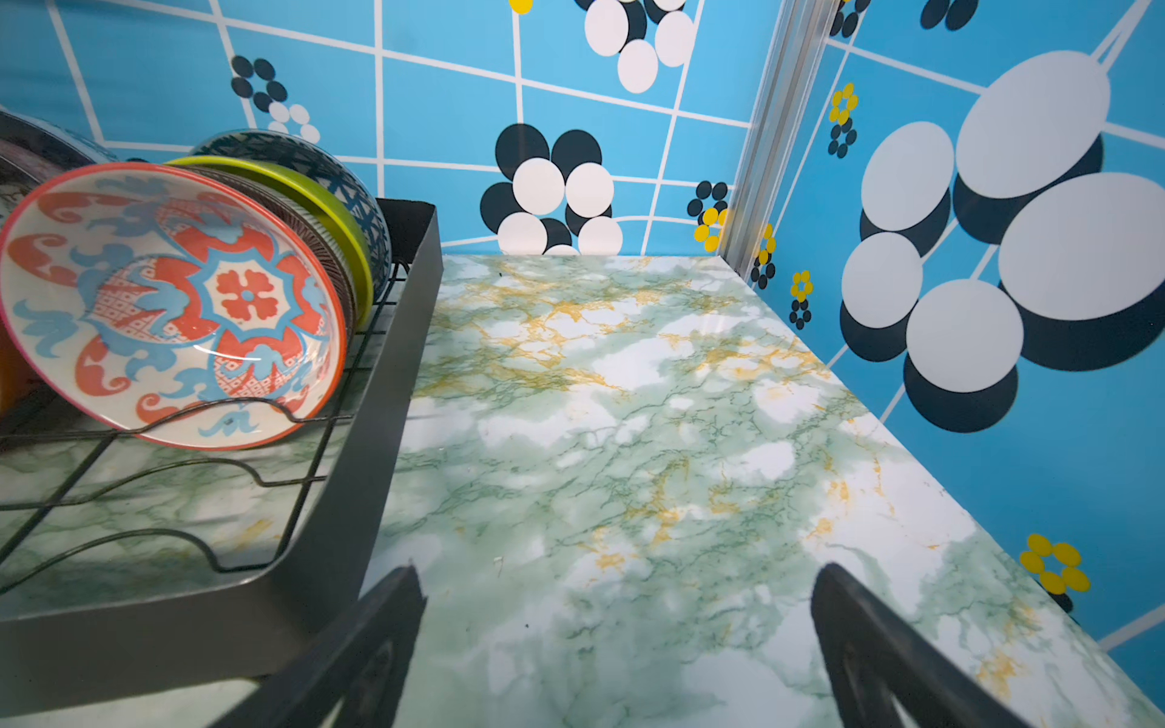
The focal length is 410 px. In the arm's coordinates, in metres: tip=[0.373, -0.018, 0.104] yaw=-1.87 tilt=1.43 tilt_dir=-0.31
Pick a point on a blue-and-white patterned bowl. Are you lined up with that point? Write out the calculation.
Blue-and-white patterned bowl: at (256, 145)
Spot straight below the gripper: below the image
Error right in the image ≈ -0.212 m
Error up in the image ≈ 0.208 m
Image right, in the arm's axes = (cos(yaw), sin(yaw)) = (cos(-1.87), sin(-1.87)) = (-0.295, -0.956)
Image up, in the arm's axes = (-sin(yaw), cos(yaw)) = (0.956, -0.295)
Move = error right · image right + error up · image up = -0.212 · (-0.295, -0.956) + 0.208 · (0.956, -0.295) = (0.261, 0.141) m
New position = tip + move = (0.373, -0.018) + (0.261, 0.141) = (0.634, 0.123) m
Length of the move = √(0.261² + 0.141²) = 0.297 m
Lined up (within 0.02 m)? 0.297 ≥ 0.02, so no
